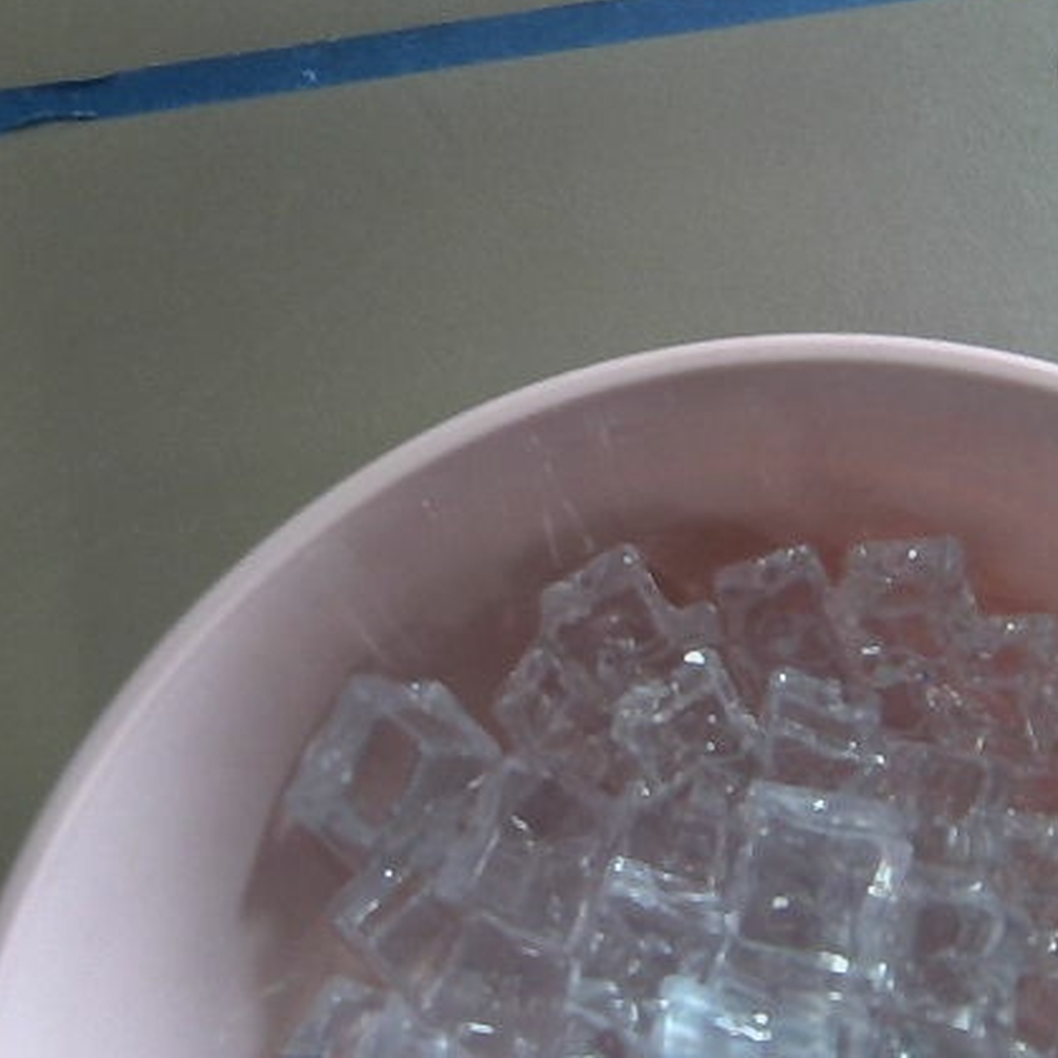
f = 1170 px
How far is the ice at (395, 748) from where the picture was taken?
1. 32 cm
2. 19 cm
2
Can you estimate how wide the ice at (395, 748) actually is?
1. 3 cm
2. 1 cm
1
